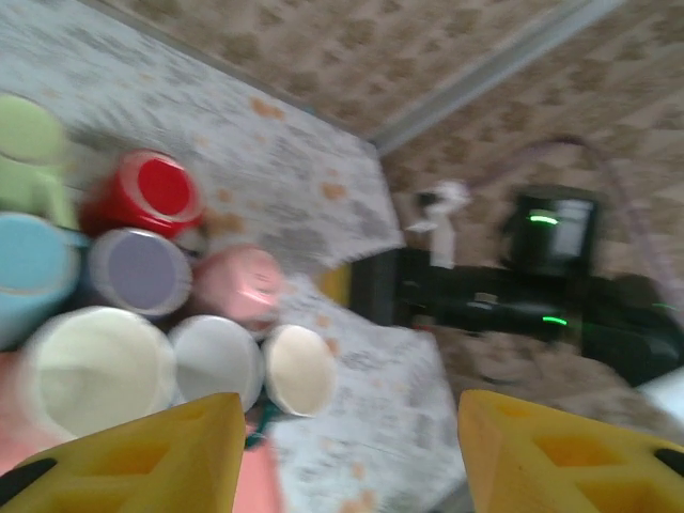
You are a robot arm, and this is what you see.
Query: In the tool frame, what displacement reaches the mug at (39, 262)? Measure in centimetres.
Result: 19.7 centimetres left, 4.5 centimetres down, 16.3 centimetres forward
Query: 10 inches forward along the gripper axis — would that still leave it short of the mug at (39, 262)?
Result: no
